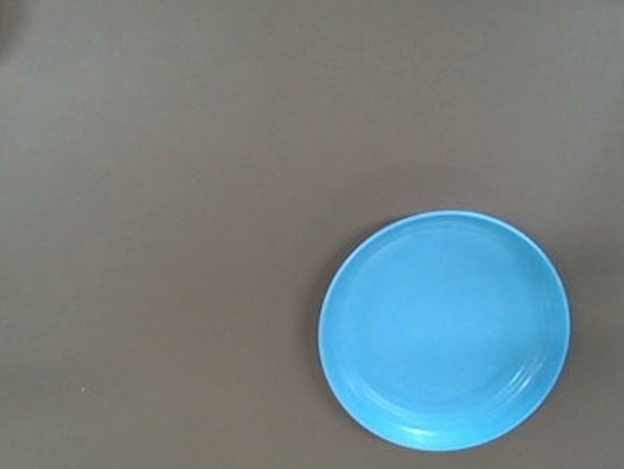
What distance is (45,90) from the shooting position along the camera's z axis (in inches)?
19.87

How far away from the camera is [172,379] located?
53.8cm

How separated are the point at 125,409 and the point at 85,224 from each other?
16.0 centimetres

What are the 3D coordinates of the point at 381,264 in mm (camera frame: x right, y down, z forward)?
(55, 25, 515)

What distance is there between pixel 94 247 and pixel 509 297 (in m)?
0.337

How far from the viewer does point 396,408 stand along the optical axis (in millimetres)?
532

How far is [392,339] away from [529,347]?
0.368 feet

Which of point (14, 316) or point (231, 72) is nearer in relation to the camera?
point (231, 72)

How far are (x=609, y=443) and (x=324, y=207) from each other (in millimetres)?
320

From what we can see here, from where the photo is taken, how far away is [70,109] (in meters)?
0.506

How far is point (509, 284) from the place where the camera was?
51.4 cm

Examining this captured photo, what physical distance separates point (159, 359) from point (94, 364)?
0.181 ft

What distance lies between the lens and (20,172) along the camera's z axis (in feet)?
1.688

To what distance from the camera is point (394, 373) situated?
530 millimetres

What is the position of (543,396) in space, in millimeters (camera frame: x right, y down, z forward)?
(188, 132, 511)

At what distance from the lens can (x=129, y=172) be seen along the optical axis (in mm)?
513

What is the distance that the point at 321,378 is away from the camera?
1.757 feet

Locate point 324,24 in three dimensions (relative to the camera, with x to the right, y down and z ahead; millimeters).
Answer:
(10, -156, 492)

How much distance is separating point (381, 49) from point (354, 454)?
1.093 feet
